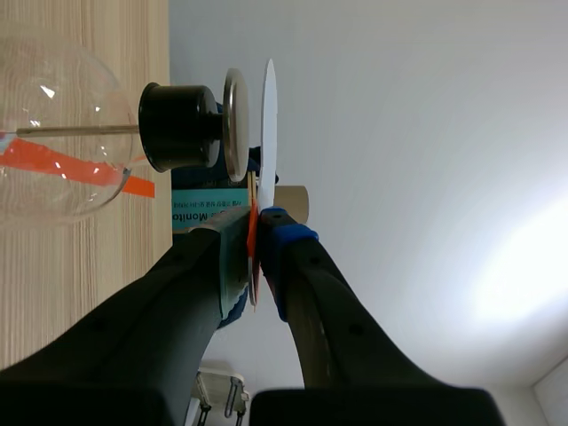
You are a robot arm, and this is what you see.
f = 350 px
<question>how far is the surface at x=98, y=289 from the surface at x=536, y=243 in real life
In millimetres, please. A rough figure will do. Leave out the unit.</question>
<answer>1535</answer>
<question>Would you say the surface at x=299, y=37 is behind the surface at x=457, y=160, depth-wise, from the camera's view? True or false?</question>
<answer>False.</answer>
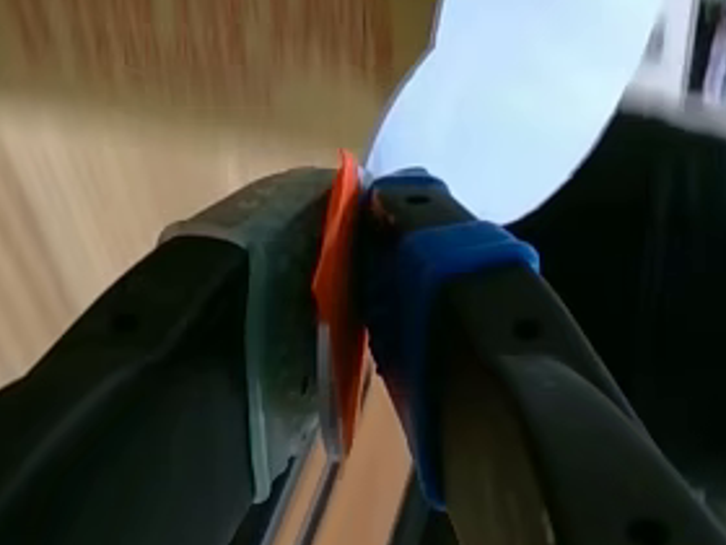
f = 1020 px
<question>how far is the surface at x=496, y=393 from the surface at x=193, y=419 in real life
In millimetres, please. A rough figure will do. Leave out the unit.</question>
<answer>26</answer>
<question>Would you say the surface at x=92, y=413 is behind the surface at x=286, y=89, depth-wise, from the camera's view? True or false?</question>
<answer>False.</answer>
